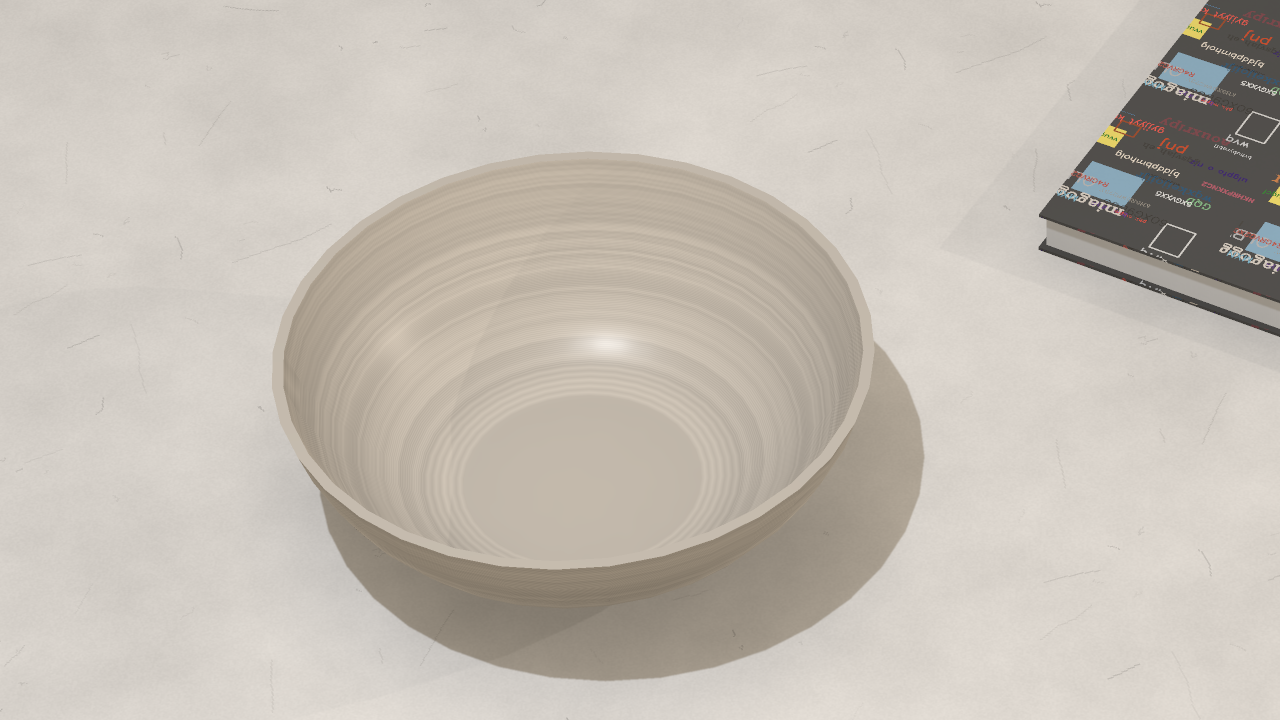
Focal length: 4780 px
Depth of the bowl at [574, 375] from the viewer, in meters?
Answer:
1.33
Does the gap between the lens and the point at [666, 188] exceed 0.6 m? Return a boolean.
Answer:
true
How far away does the point at [109, 680] sit from the point where this was shot, in meters?
Answer:
1.26
Would you say the point at [1252, 350] lies more than 0.6 m from where the camera is? Return a boolean.
Answer:
true
What depth would a depth sensor at the camera report for the point at [1257, 107], in meters?
Answer:
1.38
Distance of the bowl at [574, 375] relative to the point at [642, 369], in meters?
Answer:
0.02
what is distance of the point at [543, 315] to the camera
Use meters.
Answer:
1.33
Does the point at [663, 276] fall at a range of less than 0.88 m from the camera? Return a boolean.
Answer:
false
